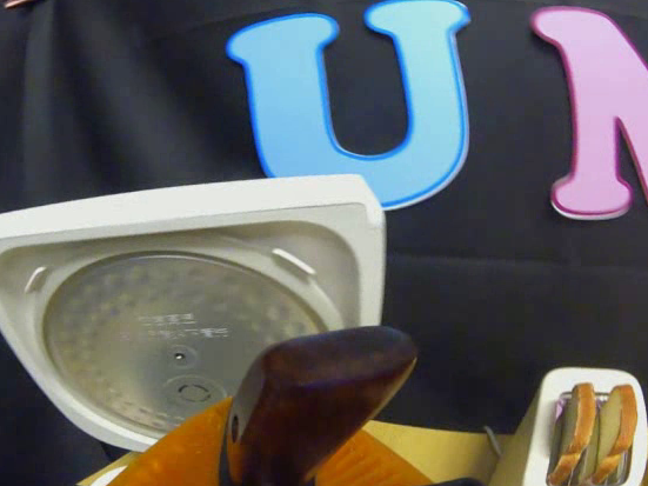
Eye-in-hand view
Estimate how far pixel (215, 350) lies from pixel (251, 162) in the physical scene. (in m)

0.345 meters

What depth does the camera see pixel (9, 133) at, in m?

0.504 meters

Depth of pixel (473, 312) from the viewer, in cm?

47.9 centimeters

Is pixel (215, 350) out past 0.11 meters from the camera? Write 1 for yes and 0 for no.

1

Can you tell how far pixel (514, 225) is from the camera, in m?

0.436 meters

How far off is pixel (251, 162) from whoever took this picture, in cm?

50.2 centimeters

